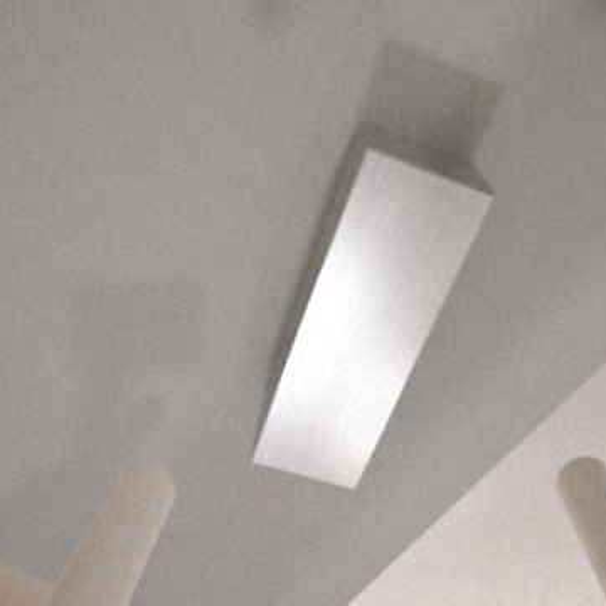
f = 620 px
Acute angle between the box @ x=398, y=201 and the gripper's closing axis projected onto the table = 69°
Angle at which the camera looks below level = 63°
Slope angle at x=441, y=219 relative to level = 0°
